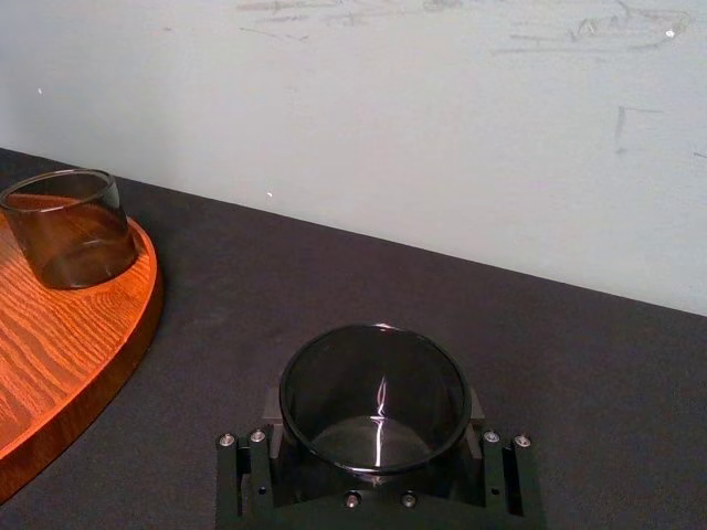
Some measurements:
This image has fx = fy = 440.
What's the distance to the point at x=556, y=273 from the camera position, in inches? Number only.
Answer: 12.5
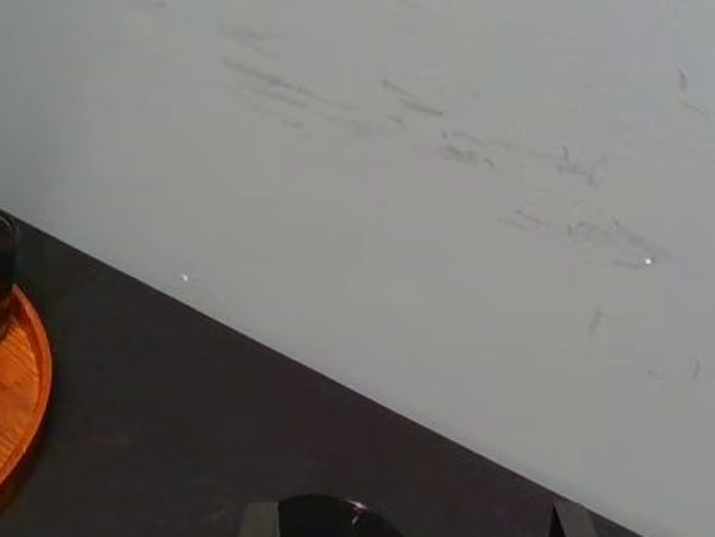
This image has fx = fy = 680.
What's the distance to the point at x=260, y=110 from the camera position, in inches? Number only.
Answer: 16.8
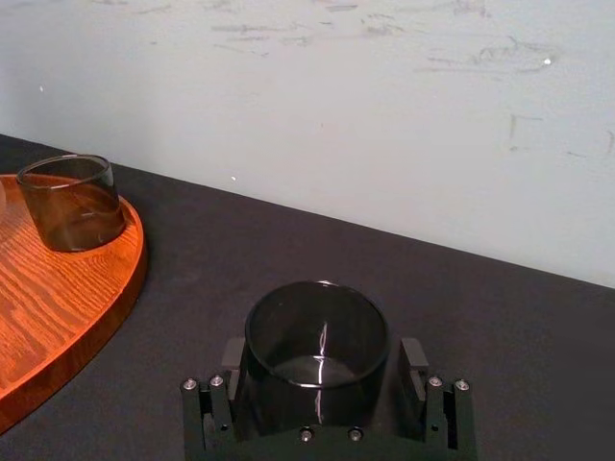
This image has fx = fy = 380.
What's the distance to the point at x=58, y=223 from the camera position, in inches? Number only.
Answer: 11.7
